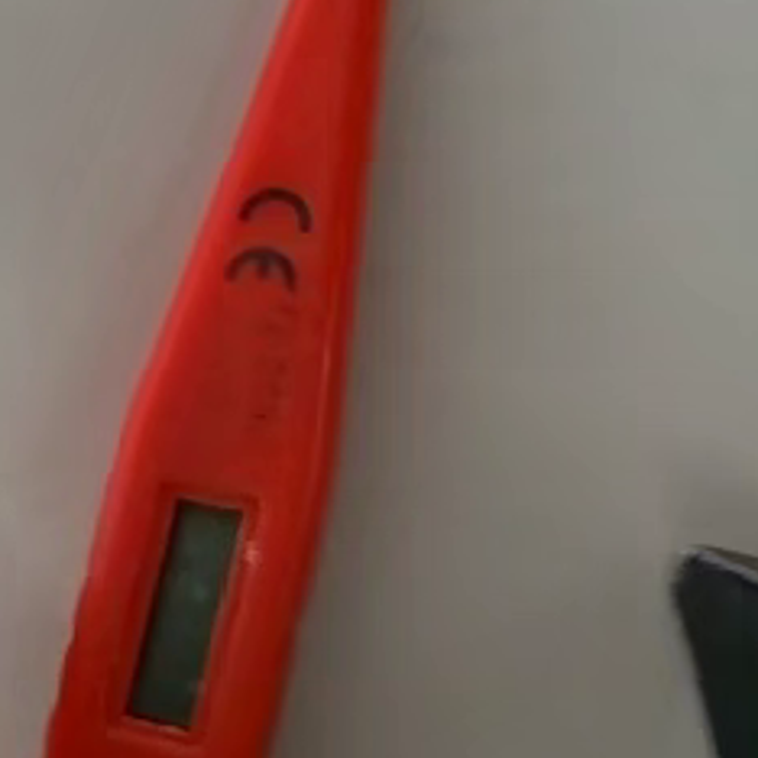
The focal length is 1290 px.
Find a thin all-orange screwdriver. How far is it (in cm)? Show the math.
Pixel: (208, 562)
Opposite edges: (122, 444), (329, 494)
Apparent span = sqrt((329 - 122)**2 + (494 - 444)**2) = 213 px
True span ~ 1.6 cm
Depth = focal length * true span / apparent span = 1290 * 1.6 / 213 = 9.7 cm
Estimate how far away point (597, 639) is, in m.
0.097
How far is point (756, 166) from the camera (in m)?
0.096
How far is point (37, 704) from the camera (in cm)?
10.1
